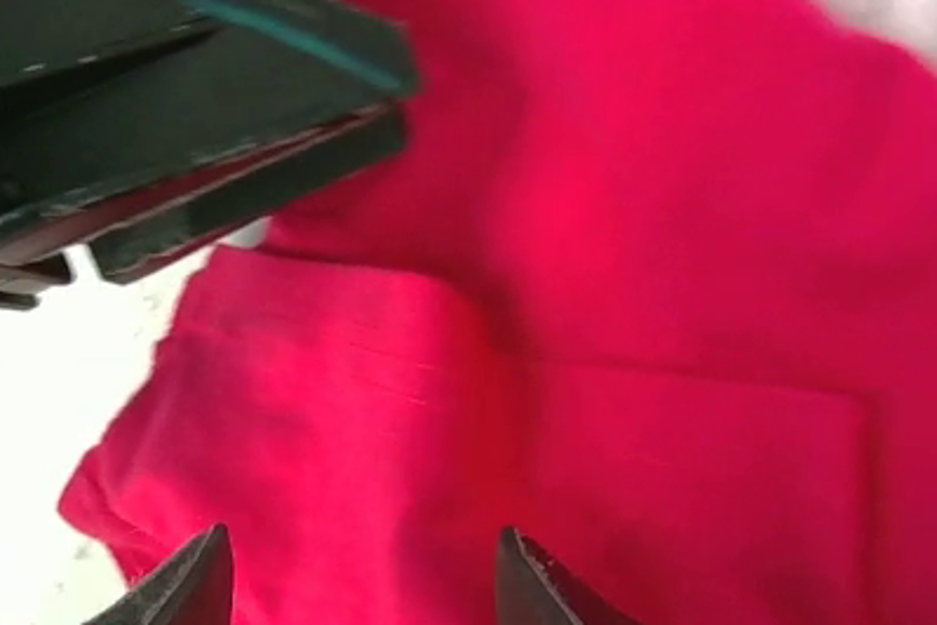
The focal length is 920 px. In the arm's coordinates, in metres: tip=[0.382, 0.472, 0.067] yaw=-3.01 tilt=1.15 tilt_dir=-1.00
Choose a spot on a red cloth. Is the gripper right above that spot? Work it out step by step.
Red cloth: at (703, 301)
Spot straight below the gripper: (522, 549)
Error right in the picture ≈ 0.040 m
Error up in the picture ≈ 0.042 m
Picture right, in the arm's axes = (cos(yaw), sin(yaw)) = (cos(-3.01), sin(-3.01)) = (-0.991, -0.131)
Picture up, in the arm's axes = (-sin(yaw), cos(yaw)) = (0.131, -0.991)
Move = error right · picture right + error up · picture up = 0.040 · (-0.991, -0.131) + 0.042 · (0.131, -0.991) = (-0.034, -0.047) m
Goal = tip + move = (0.382, 0.472) + (-0.034, -0.047) = (0.348, 0.425) m
Length of the move = √((-0.034)² + (-0.047)²) = 0.058 m
Lined up (within 0.02 m)? 0.058 ≥ 0.02, so no
